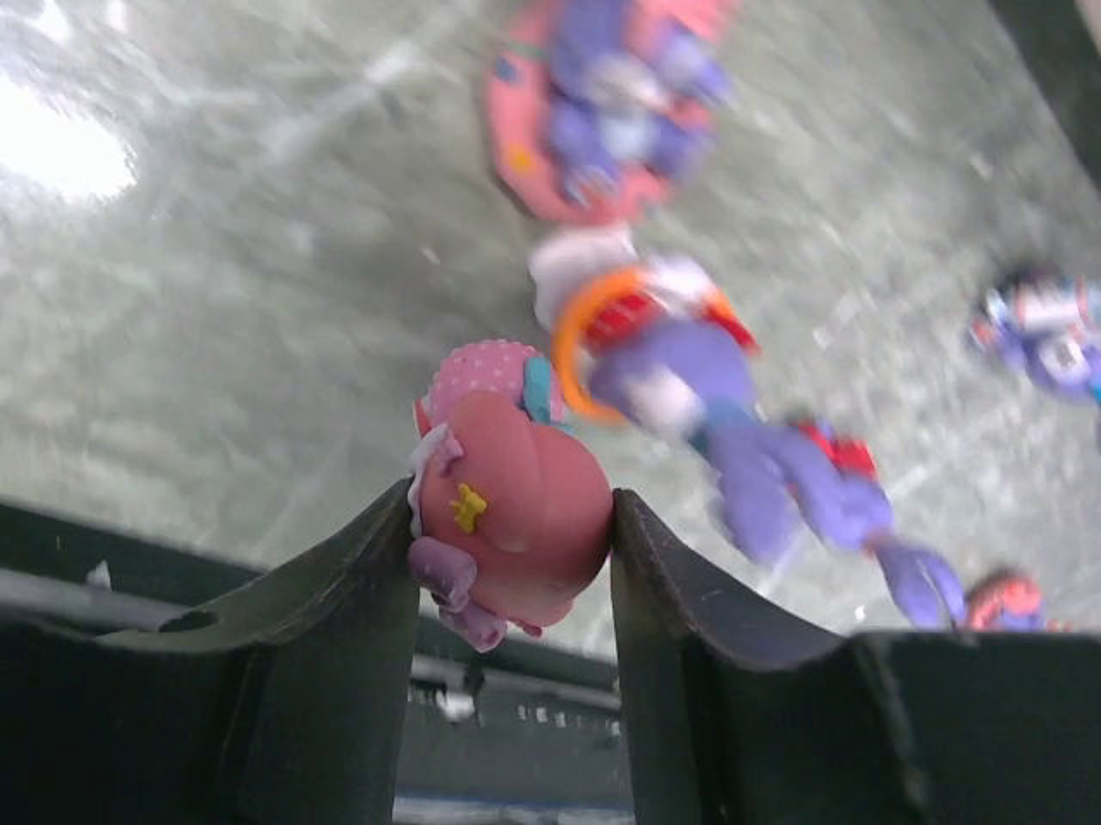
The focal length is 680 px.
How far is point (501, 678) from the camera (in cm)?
30.1
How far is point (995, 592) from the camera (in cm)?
40.9
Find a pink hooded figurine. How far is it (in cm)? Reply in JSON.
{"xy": [510, 497], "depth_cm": 11.8}
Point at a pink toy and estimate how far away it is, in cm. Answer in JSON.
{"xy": [606, 86], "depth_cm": 14.2}
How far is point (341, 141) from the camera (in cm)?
16.8
